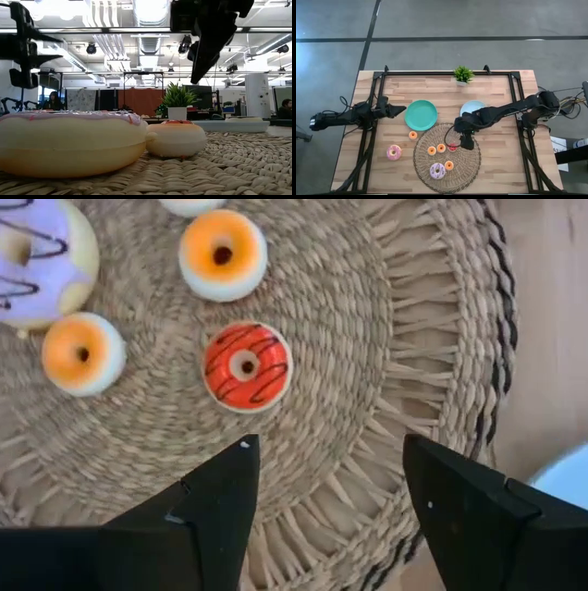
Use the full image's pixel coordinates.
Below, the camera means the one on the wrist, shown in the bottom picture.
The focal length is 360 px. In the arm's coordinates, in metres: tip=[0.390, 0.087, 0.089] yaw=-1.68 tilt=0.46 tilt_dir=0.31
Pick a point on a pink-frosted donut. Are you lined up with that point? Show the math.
Pink-frosted donut: pixel (25, 259)
Going straight down, the gripper lands at: (356, 435)
Error right in the picture ≈ -0.185 m
Error up in the picture ≈ 0.098 m
Picture right, in the arm's axes = (cos(yaw), sin(yaw)) = (cos(-1.68), sin(-1.68)) = (-0.109, -0.994)
Picture up, in the arm's axes = (-sin(yaw), cos(yaw)) = (0.994, -0.109)
Move = error right × picture right + error up × picture up = -0.185 × (-0.109, -0.994) + 0.098 × (0.994, -0.109) = (0.118, 0.173) m
Target = tip + move = (0.390, 0.087) + (0.118, 0.173) = (0.508, 0.260) m
Distance to move = √(0.118² + 0.173²) = 0.209 m
Lined up (within 0.02 m)? 0.209 ≥ 0.02, so no
